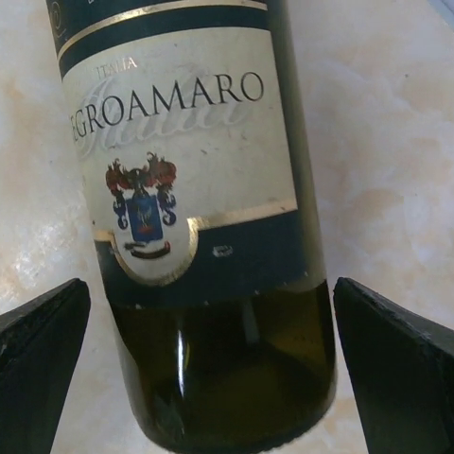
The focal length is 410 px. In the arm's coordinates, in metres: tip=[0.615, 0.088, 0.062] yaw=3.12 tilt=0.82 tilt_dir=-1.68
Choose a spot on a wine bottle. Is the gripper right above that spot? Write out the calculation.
Wine bottle: pixel (179, 76)
Spot straight below the gripper: (211, 286)
Offset right in the image ~ -0.012 m
Offset up in the image ~ 0.062 m
Image right, in the arm's axes = (cos(yaw), sin(yaw)) = (cos(3.12), sin(3.12)) = (-1.000, 0.022)
Image up, in the arm's axes = (-sin(yaw), cos(yaw)) = (-0.022, -1.000)
Move = offset right * image right + offset up * image up = -0.012 * (-1.000, 0.022) + 0.062 * (-0.022, -1.000) = (0.011, -0.062) m
Goal = tip + move = (0.615, 0.088) + (0.011, -0.062) = (0.626, 0.026) m
Distance to move = sqrt(0.011**2 + (-0.062)**2) = 0.063 m
Lined up (within 0.02 m)? 0.063 >= 0.02, so no
